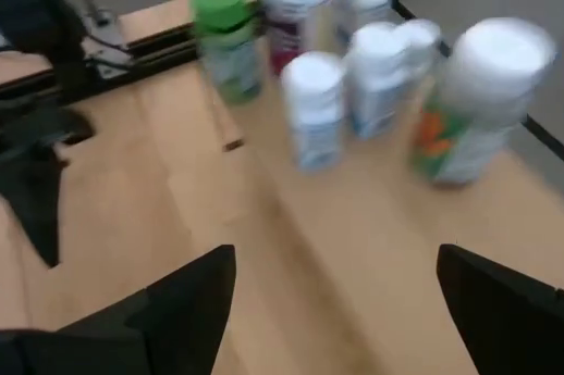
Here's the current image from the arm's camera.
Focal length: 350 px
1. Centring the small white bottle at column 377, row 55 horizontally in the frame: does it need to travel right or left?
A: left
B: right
A
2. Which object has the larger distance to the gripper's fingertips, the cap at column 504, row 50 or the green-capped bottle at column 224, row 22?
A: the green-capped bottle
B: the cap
A
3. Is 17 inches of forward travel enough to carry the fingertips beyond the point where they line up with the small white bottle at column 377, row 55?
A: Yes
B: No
A
